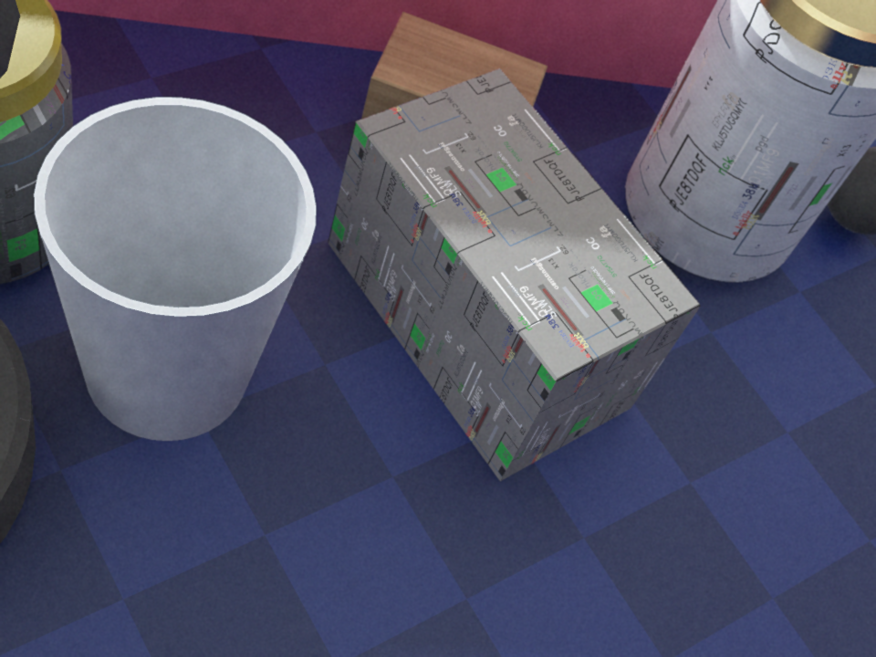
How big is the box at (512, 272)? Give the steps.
True span ≈ 14.7 cm
Edge pixels: (393, 108), (616, 415)
Apparent span = √((616 - 393)² + (415 - 108)²) = 379 px
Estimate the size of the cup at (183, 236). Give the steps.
True span ≈ 11.6 cm
Edge pixels: (142, 100), (236, 407)
Apparent span = √((236 - 142)² + (407 - 100)²) = 321 px
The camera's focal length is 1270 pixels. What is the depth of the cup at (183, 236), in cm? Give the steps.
Depth = focal length × true span / apparent span = 1270 × 11.6 / 321 = 45.9 cm
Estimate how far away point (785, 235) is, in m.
0.529
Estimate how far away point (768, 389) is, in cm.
53.1
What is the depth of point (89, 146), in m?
0.408
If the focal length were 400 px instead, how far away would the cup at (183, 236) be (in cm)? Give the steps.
Depth = focal length × true span / apparent span = 400 × 11.6 / 321 = 14.5 cm
